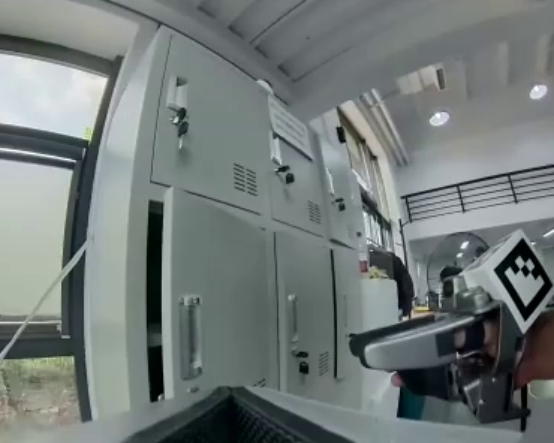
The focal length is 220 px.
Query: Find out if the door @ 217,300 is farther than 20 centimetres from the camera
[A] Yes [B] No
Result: [A]
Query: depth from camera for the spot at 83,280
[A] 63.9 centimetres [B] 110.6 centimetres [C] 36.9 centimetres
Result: [A]
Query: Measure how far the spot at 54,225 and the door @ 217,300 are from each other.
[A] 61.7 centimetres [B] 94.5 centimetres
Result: [B]
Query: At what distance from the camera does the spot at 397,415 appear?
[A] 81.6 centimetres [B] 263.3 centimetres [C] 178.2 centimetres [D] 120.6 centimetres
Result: [D]
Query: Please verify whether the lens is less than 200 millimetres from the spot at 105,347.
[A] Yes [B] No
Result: [B]
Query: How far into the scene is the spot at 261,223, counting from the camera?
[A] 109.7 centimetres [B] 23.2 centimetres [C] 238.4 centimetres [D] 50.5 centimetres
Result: [D]
